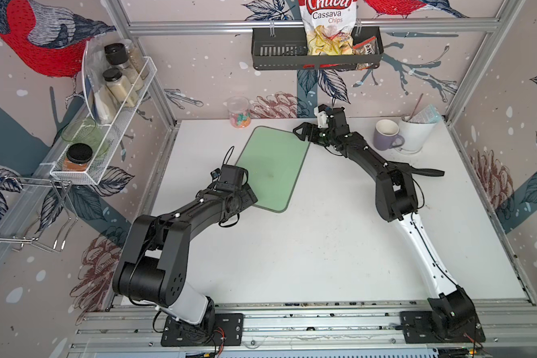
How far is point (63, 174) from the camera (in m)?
0.64
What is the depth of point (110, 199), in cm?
89.5
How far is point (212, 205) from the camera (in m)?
0.63
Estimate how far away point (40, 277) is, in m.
0.65
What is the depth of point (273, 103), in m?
1.23
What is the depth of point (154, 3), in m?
0.90
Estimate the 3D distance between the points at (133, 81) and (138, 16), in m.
0.24
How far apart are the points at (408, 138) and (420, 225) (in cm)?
39.7
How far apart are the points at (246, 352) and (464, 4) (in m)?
1.17
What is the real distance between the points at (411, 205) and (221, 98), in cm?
81.2
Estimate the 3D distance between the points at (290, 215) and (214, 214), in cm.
37.1
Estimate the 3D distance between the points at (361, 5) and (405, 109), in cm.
50.0
